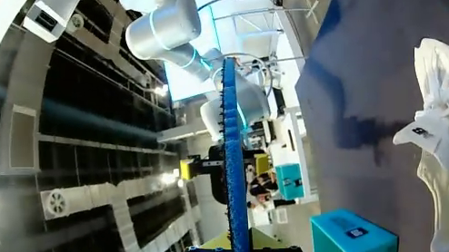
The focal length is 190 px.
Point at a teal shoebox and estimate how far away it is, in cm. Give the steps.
Location: (289, 179)
Endpoints: (278, 183), (300, 179)
Size in the image = √((300 − 278)² + (183 − 179)²) = 22 px
True size ≈ 19.0 cm
Depth = focal length × true size ÷ size in the image = 190 × 19.0 ÷ 22 = 164.1 cm
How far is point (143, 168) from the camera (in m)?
5.589
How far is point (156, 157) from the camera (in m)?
6.305
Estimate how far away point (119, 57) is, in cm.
448.4
